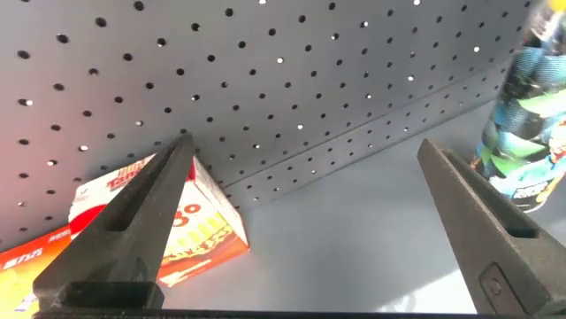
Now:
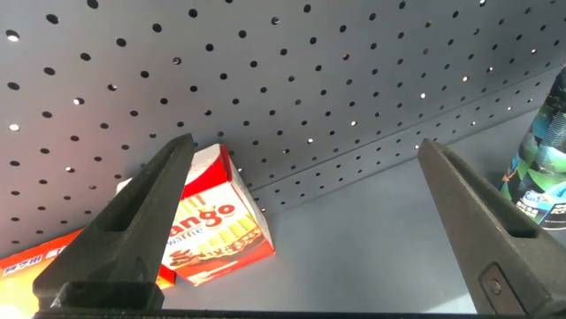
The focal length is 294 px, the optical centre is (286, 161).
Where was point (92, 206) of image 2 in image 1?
[53, 212]
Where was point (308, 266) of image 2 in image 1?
[282, 261]
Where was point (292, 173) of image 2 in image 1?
[262, 168]
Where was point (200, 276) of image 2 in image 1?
[173, 276]
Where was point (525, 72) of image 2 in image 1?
[490, 59]
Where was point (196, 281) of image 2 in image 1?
[170, 282]
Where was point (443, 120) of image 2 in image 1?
[413, 109]
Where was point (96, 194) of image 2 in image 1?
[57, 199]
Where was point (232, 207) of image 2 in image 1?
[198, 206]
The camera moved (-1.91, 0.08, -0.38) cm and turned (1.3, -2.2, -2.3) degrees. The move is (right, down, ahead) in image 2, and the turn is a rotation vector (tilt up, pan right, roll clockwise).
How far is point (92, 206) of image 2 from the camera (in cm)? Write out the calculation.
Same point in image 1: (53, 212)
Lens distortion: small
Corrected for the turn = (53, 212) rotated by (-1.3, 2.2, 2.3) degrees = (68, 208)
Shift in x = 68 - 92 = -24 px
Pixels from centre = 68 - 286 = -218 px
Depth = (focal length * move right - pixels from centre * move ahead) / shift = (294 * (-1.91) - (-218) * (-0.38)) / (-24) = (-561.54 - 82.84) / (-24) = -644.38 / (-24) = 26.8 cm
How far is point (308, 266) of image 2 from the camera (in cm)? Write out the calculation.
Same point in image 1: (282, 261)
Lens distortion: small
Corrected for the turn = (282, 261) rotated by (-1.3, 2.2, 2.3) degrees = (289, 268)
Shift in x = 289 - 308 = -19 px
Pixels from centre = 289 - 286 = 3 px
Depth = (focal length * move right - pixels from centre * move ahead) / shift = (294 * (-1.91) - 3 * (-0.38)) / (-19) = (-561.54 - (-1.14)) / (-19) = -560.4 / (-19) = 29.5 cm
